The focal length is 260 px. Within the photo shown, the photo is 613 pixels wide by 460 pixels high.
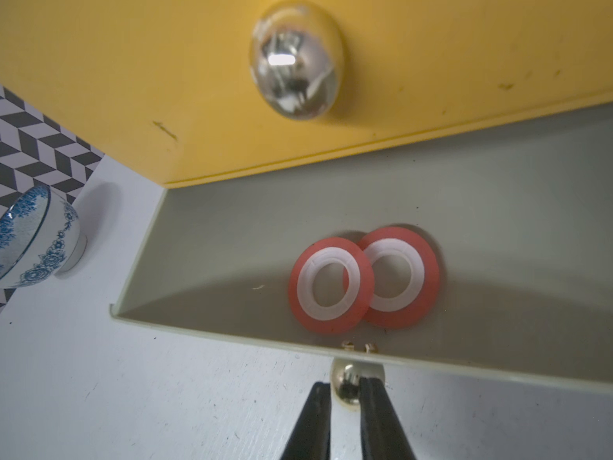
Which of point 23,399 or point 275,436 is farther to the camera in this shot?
point 23,399

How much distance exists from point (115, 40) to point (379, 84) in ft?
0.248

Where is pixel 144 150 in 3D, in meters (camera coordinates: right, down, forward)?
(-0.072, -0.033, 0.124)

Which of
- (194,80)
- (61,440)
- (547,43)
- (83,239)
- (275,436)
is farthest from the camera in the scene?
(83,239)

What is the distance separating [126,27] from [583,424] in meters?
0.223

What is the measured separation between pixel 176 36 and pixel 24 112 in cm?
51.2

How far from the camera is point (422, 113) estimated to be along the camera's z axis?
77 millimetres

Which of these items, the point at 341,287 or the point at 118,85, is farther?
the point at 341,287

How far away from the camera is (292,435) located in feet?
0.208

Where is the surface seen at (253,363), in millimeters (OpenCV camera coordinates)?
(-36, 89, 186)

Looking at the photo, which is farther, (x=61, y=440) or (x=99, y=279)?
(x=99, y=279)

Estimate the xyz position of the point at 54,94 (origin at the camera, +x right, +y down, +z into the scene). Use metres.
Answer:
(-0.092, -0.046, 0.105)

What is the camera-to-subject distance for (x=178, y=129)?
10.7cm

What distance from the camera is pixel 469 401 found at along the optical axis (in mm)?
130

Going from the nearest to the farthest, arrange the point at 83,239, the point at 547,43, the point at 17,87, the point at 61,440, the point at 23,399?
1. the point at 547,43
2. the point at 17,87
3. the point at 61,440
4. the point at 23,399
5. the point at 83,239

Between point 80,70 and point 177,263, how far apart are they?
8.4cm

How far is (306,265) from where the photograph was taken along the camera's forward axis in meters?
0.150

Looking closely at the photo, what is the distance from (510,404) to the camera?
0.401ft

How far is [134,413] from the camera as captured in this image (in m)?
0.217

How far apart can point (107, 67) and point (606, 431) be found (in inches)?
9.35

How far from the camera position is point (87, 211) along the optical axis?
0.392 meters

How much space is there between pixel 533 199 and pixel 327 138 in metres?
0.100

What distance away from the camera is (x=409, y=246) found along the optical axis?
13.6 cm
